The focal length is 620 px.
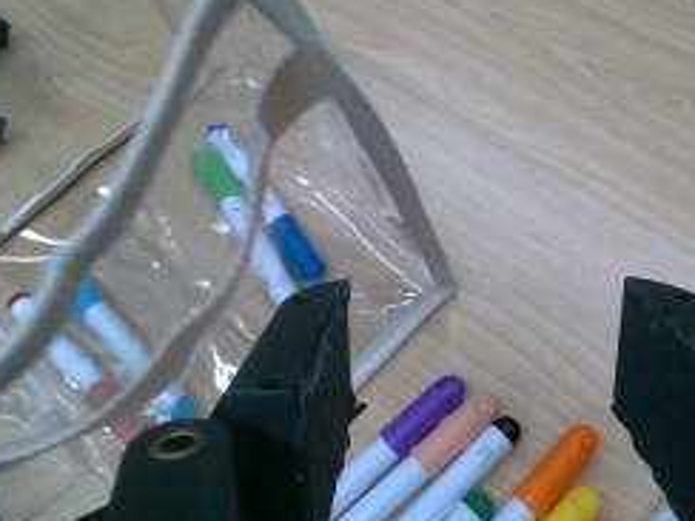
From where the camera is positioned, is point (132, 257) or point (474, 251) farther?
point (132, 257)

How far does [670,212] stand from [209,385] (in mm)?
269

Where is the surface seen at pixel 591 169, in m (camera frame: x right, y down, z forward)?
(0.141, -0.053, 0.346)

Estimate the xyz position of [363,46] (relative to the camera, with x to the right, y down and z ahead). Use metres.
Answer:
(0.012, -0.146, 0.430)

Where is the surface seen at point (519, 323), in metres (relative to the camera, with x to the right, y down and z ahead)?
(0.090, 0.033, 0.315)

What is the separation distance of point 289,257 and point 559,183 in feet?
0.52

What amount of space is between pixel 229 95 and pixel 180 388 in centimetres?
20.2

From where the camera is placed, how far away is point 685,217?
1.046 ft

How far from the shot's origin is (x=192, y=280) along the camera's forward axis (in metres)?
0.38

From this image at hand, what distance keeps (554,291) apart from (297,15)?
0.684 feet

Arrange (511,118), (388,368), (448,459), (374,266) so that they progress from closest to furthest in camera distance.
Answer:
(448,459) < (388,368) < (374,266) < (511,118)

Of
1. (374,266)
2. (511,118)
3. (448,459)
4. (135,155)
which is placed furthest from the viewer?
(511,118)

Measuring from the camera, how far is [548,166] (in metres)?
0.35

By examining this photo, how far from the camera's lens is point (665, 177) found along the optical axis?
333 millimetres

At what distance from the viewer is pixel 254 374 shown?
0.08m

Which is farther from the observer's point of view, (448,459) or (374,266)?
(374,266)

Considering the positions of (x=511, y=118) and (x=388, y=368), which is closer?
(x=388, y=368)

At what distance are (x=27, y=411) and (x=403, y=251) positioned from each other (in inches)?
8.80

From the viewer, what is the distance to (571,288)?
1.039ft

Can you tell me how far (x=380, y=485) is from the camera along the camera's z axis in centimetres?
28.4

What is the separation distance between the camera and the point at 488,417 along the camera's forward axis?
0.29 metres

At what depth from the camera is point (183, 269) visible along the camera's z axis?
37.9 cm

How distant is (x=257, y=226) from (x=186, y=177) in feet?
0.26
